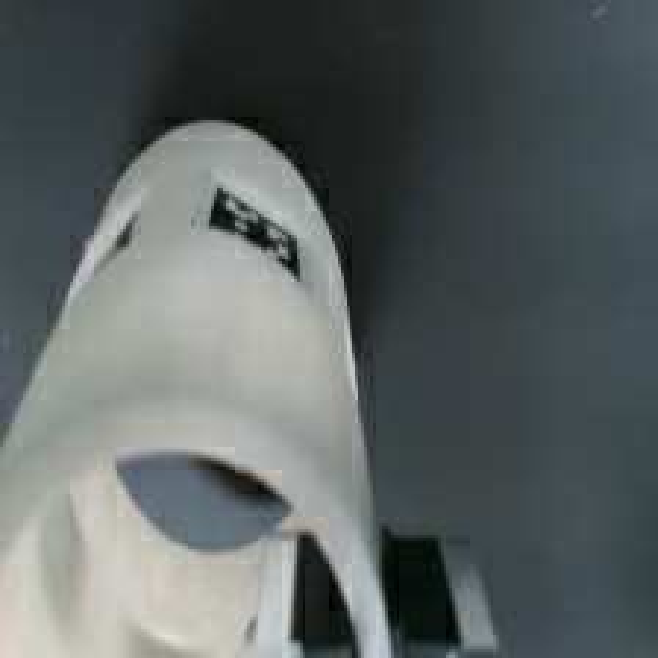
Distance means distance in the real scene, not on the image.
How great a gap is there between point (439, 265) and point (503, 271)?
22 mm

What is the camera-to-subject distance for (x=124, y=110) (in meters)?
0.156

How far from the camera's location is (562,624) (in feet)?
0.595

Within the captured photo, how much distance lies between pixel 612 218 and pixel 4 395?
0.721 ft

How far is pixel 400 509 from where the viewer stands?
17.6cm

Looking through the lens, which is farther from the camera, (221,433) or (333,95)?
(333,95)

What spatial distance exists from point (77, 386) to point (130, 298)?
0.013 m

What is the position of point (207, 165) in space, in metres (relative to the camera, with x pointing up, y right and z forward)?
(0.022, -0.031, 0.115)

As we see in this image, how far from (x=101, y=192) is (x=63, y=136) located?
0.051 ft

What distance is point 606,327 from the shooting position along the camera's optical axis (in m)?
0.163

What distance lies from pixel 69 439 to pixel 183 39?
0.101m

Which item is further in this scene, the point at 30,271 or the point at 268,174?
the point at 30,271

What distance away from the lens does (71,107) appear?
156 millimetres

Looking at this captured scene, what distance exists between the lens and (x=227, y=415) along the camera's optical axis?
7.5cm

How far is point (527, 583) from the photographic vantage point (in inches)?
7.05

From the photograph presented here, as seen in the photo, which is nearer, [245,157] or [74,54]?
[245,157]

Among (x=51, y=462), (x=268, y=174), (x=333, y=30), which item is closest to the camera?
(x=51, y=462)

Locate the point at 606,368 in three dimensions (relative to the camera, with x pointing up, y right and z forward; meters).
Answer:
(-0.009, 0.097, 0.166)

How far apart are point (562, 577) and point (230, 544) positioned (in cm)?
12.7

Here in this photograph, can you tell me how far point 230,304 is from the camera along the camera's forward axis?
0.283 feet

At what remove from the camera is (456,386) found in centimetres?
16.8

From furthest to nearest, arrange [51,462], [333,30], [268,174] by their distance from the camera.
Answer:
[333,30] > [268,174] > [51,462]

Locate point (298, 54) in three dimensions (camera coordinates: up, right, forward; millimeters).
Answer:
(50, -12, 152)
